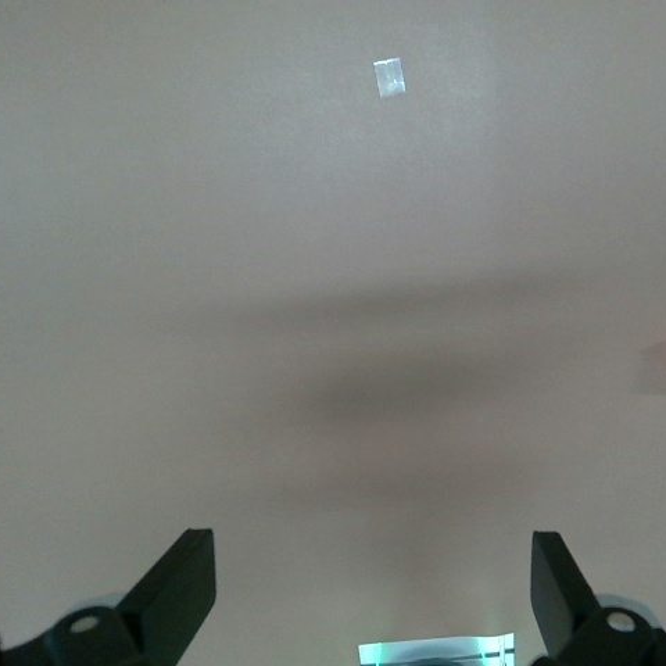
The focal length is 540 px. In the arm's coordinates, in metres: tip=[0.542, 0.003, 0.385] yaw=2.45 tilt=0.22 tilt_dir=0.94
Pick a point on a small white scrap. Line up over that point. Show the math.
Small white scrap: pixel (387, 70)
Spot straight below the gripper: (392, 283)
Error right in the image: about 0.001 m
Error up in the image: about 0.194 m
Image right, in the arm's axes = (cos(yaw), sin(yaw)) = (cos(2.45), sin(2.45)) = (-0.770, 0.638)
Image up, in the arm's axes = (-sin(yaw), cos(yaw)) = (-0.638, -0.770)
Move = error right * image right + error up * image up = 0.001 * (-0.770, 0.638) + 0.194 * (-0.638, -0.770) = (-0.125, -0.149) m
Target = tip + move = (0.542, 0.003) + (-0.125, -0.149) = (0.417, -0.146) m
Distance to move = sqrt((-0.125)^2 + (-0.149)^2) = 0.194 m
Lined up before moving (within 0.02 m)? 0.194 >= 0.02, so no
